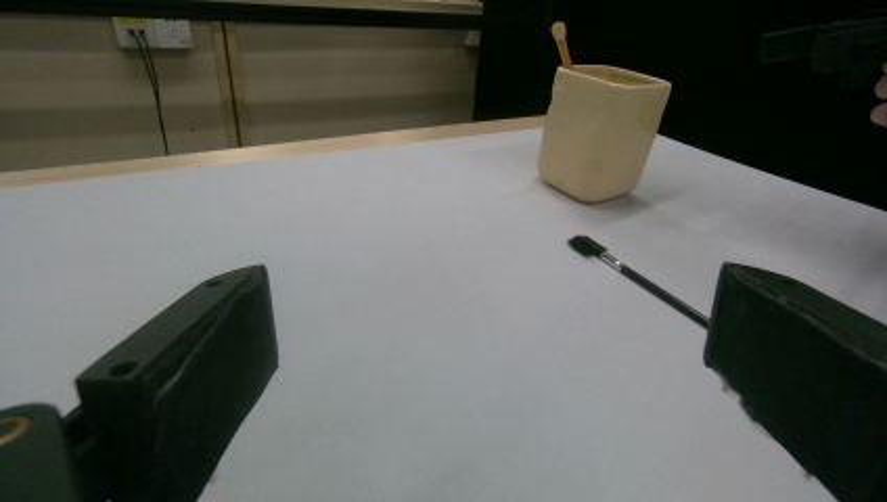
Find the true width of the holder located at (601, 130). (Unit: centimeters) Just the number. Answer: 10.0
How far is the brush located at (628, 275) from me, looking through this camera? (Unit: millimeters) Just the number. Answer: 328
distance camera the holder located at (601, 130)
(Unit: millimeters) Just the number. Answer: 389
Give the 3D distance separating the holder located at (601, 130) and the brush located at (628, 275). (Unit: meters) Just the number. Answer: 0.135
